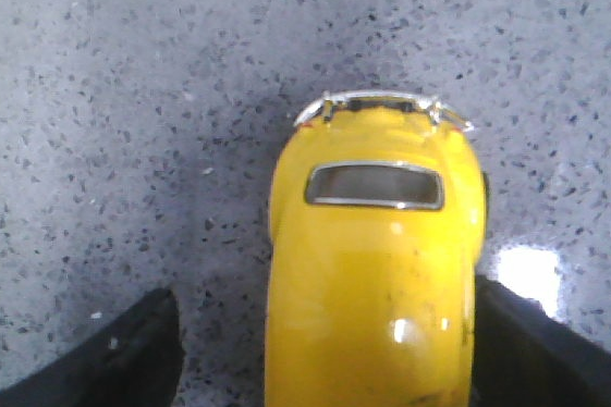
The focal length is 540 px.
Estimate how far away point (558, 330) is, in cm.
9.2
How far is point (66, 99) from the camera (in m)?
0.138
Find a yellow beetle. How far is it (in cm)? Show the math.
Location: (378, 195)
Edges: (269, 283), (472, 293)
Apparent size = √((472 − 269)² + (293 − 283)²) = 203 px
Physical size ≈ 3.4 cm
Distance = focal length × physical size ÷ apparent size = 540 × 3.4 ÷ 203 = 9.0 cm
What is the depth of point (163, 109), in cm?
13.5
